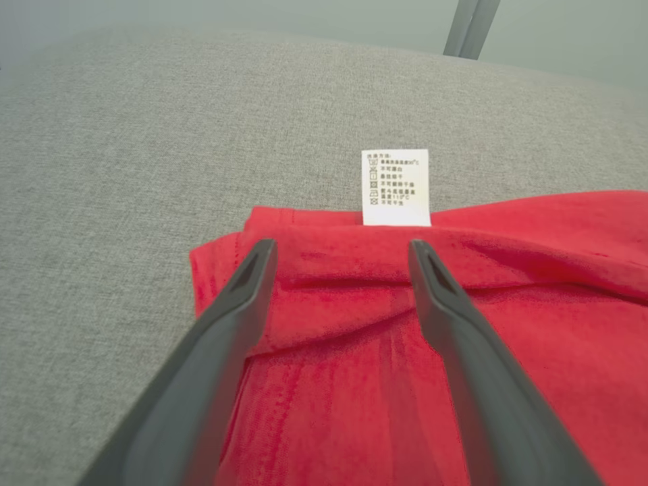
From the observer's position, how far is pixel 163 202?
6.50 inches

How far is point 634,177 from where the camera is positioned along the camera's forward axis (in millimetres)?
202

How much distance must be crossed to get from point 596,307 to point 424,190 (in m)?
0.088

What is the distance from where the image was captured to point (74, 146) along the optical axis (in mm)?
189

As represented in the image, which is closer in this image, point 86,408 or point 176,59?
point 86,408

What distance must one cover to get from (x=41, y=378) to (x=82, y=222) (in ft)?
0.234

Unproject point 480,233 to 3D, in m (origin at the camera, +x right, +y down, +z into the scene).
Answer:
(0.057, -0.004, 0.118)

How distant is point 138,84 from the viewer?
0.239 metres

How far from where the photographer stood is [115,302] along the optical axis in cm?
13.3

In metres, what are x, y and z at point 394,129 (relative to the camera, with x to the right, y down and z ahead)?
(0.047, -0.076, 0.216)

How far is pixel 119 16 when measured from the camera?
23.66 inches

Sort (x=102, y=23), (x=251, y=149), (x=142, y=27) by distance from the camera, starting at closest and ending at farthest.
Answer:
(x=251, y=149), (x=142, y=27), (x=102, y=23)

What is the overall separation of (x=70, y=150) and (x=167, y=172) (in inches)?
2.51

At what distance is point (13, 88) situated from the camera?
0.239 m

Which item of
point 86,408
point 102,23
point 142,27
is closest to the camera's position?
point 86,408

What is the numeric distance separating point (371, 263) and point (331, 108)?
15.5 centimetres

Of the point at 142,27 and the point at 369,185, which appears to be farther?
the point at 142,27

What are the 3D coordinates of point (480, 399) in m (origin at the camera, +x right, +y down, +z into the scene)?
(0.030, 0.030, 0.062)

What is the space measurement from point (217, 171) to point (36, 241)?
88 mm

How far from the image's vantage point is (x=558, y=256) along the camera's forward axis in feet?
0.393

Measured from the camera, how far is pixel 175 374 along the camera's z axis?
0.064m

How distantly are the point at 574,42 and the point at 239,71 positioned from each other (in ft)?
2.166

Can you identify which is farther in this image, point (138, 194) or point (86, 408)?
point (138, 194)
